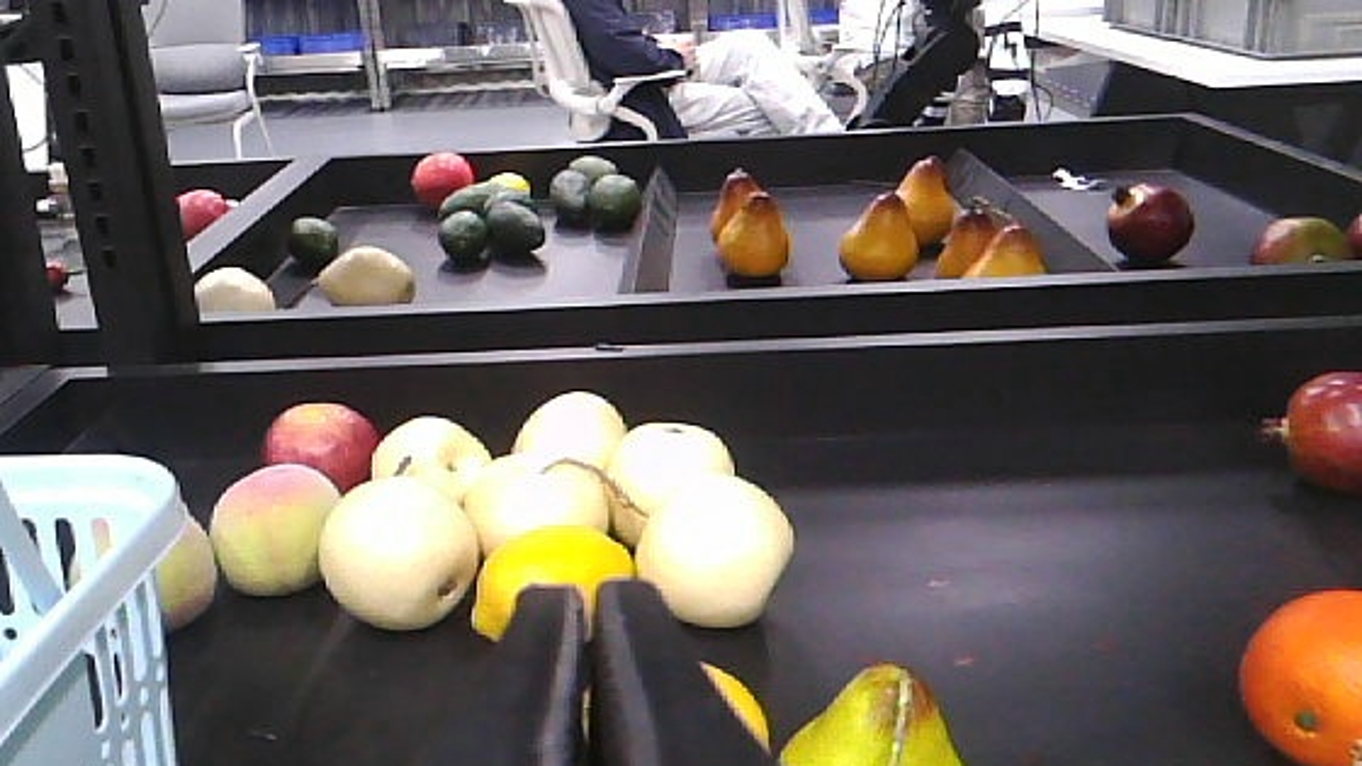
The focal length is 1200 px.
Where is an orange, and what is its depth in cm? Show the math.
Position in the image: (1299, 674)
Edges: (1301, 596), (1301, 762)
Apparent size = 762 - 596 = 166 px
Real size ≈ 6.9 cm
Distance = focal length · real size / apparent size = 1200 · 6.9 / 166 = 49.9 cm
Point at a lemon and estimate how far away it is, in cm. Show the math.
Position in the image: (553, 555)
Edges: (477, 594), (629, 553)
Apparent size = √((629 - 477)² + (594 - 553)²) = 157 px
Real size ≈ 8.4 cm
Distance = focal length · real size / apparent size = 1200 · 8.4 / 157 = 64.2 cm
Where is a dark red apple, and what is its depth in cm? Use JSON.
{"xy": [1149, 215], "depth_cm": 116.4}
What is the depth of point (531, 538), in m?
0.628
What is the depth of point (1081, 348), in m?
0.839
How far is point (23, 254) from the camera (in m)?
0.945
